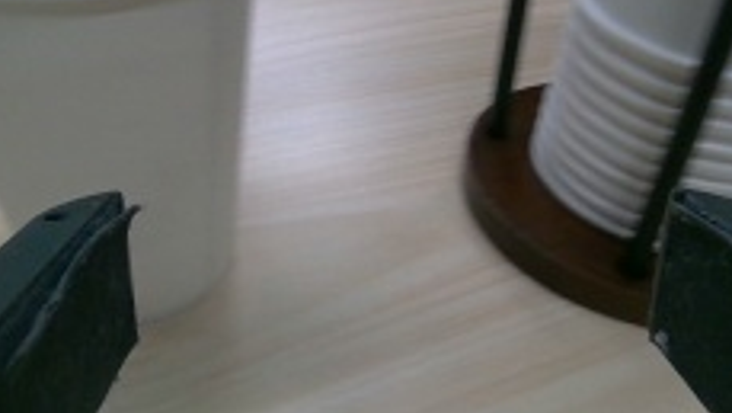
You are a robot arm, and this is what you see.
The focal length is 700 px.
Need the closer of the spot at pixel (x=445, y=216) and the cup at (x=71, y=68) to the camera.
the cup at (x=71, y=68)

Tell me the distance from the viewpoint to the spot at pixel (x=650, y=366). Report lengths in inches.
6.8in

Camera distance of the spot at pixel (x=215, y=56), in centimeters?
13.1cm

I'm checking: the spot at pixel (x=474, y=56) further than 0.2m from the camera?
yes

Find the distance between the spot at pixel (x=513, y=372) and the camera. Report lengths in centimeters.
16.8cm

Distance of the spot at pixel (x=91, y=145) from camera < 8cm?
no

